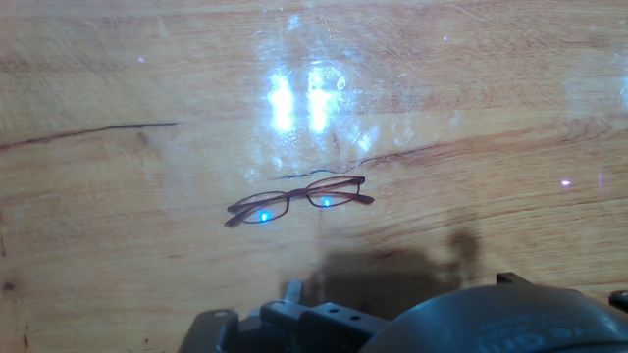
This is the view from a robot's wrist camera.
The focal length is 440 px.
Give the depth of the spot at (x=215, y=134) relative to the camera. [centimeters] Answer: 42.6 centimetres
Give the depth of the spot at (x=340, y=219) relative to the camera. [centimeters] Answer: 42.8 centimetres
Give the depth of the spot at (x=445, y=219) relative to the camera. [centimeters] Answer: 42.7 centimetres
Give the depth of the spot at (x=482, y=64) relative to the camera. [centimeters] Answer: 42.2 centimetres
